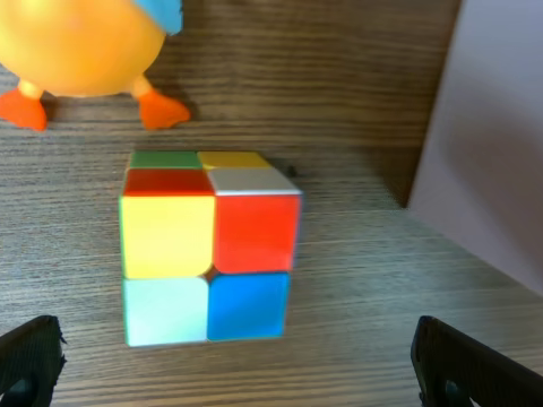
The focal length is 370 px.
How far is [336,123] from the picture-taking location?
0.153m

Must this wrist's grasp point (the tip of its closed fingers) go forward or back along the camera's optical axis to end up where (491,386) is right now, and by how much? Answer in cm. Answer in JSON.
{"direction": "back", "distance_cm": 2.5}

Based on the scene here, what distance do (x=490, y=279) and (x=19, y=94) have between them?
0.769ft

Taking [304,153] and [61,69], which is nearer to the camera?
[61,69]

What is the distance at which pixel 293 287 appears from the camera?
0.582ft

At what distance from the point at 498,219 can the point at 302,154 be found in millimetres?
73

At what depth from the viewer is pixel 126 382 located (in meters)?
0.173

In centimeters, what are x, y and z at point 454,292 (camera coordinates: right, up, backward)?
(9.8, -4.8, -20.6)

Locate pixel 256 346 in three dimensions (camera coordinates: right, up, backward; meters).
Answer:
(-0.008, -0.072, -0.185)

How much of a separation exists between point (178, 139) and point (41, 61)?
60 mm

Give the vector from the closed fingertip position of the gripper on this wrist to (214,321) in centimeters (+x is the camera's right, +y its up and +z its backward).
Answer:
(-0.9, -0.3, -1.8)

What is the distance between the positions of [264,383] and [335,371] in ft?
0.133

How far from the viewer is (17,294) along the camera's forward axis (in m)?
0.143

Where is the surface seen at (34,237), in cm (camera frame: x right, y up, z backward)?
(-9.4, -1.4, -13.7)

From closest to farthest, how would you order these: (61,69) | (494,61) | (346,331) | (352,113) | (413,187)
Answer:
(61,69) < (494,61) < (352,113) < (413,187) < (346,331)

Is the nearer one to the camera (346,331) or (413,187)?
(413,187)

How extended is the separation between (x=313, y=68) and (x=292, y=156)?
0.035m

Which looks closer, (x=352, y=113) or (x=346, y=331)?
(x=352, y=113)

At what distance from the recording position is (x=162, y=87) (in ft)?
0.428

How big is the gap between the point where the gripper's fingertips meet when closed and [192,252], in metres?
0.025

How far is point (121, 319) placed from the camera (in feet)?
0.524

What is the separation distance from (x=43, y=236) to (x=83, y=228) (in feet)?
0.051

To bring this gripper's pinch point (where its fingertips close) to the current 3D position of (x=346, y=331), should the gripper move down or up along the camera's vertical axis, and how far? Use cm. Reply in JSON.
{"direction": "down", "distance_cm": 3.4}

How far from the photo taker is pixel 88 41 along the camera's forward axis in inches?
3.26

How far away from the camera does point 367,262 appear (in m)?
0.184

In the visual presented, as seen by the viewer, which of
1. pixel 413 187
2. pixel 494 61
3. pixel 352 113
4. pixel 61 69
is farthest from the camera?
pixel 413 187

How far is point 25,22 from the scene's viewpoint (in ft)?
0.252
